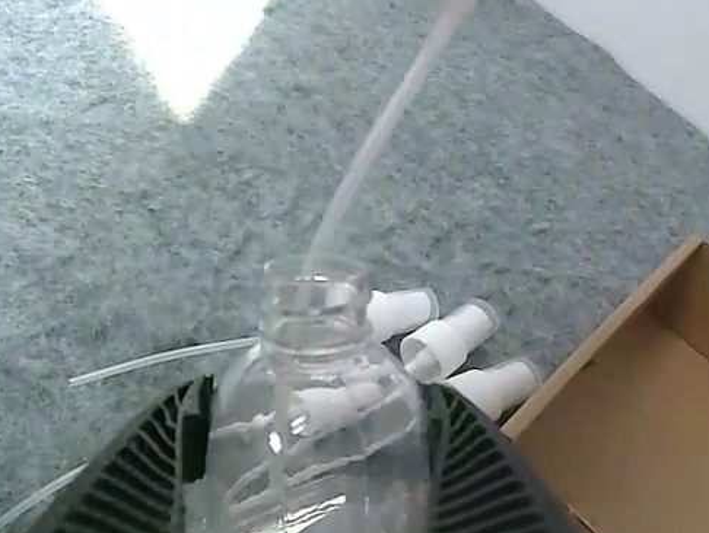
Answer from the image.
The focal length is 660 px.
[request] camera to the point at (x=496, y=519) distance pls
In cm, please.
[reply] around 9.0 centimeters
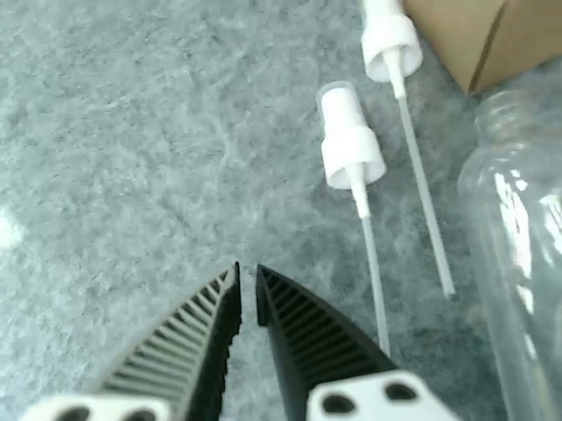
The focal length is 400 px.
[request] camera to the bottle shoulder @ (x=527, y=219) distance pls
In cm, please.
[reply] around 13.4 centimeters
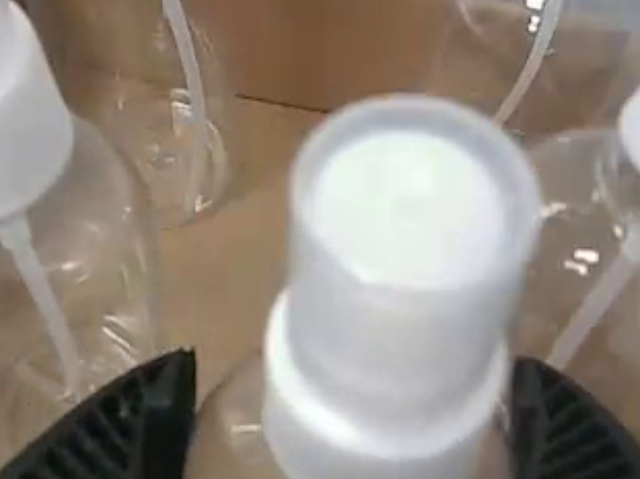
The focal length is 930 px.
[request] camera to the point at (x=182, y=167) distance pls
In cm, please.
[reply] around 26.3 centimeters
